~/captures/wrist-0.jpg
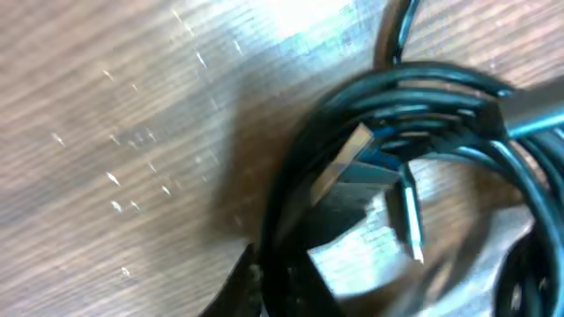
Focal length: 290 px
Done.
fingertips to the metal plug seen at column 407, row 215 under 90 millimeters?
Yes
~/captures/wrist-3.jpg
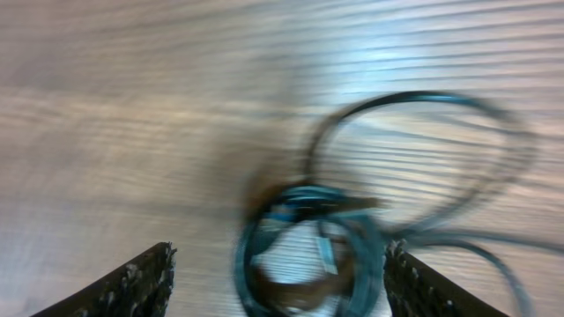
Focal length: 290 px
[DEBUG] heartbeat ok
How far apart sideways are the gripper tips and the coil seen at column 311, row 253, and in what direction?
About 20 millimeters right, I think.
